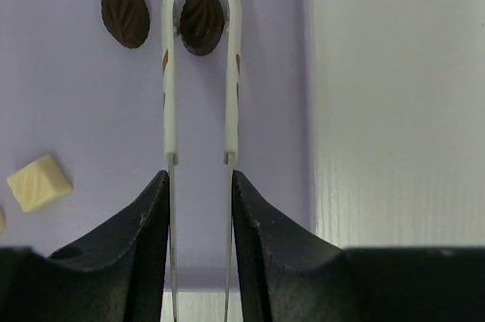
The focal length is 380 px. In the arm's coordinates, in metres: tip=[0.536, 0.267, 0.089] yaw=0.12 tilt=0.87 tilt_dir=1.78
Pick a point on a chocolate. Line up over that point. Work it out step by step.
Chocolate: pixel (201, 20)
Where the gripper would land: (213, 162)
Gap right in the image ≈ -0.003 m
Gap up in the image ≈ 0.075 m
Image right, in the arm's axes = (cos(yaw), sin(yaw)) = (cos(0.12), sin(0.12)) = (0.993, 0.120)
Image up, in the arm's axes = (-sin(yaw), cos(yaw)) = (-0.120, 0.993)
Move = gap right * image right + gap up * image up = -0.003 * (0.993, 0.120) + 0.075 * (-0.120, 0.993) = (-0.012, 0.074) m
New position = tip + move = (0.536, 0.267) + (-0.012, 0.074) = (0.524, 0.341) m
Length of the move = sqrt((-0.012)^2 + 0.074^2) = 0.075 m
Lined up to begin with (within 0.02 m)? 0.075 >= 0.02, so no
